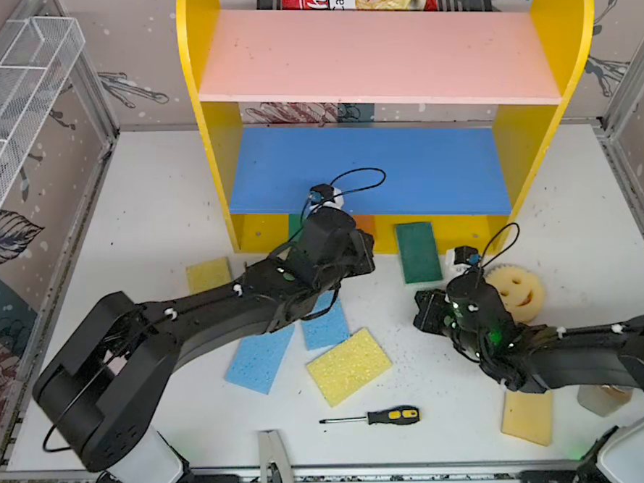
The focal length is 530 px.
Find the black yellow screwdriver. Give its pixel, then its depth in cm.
(396, 412), 81.0 cm
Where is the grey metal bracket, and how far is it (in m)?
(272, 448), 0.777 m
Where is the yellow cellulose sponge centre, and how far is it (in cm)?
(346, 367), 86.1 cm
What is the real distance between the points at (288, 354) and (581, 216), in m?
0.64
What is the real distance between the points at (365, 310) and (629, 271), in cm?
50.6
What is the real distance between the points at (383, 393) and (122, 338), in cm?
48.9
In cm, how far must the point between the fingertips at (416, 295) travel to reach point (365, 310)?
9.6
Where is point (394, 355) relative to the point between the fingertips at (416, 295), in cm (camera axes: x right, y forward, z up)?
-4.4, -4.1, -9.3
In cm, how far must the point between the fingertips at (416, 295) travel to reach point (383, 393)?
17.4
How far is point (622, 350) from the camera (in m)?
0.50
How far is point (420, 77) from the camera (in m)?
0.73
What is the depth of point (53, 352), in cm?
91.1
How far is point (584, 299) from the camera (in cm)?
95.5
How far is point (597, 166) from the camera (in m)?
1.18
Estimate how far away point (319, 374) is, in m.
0.85
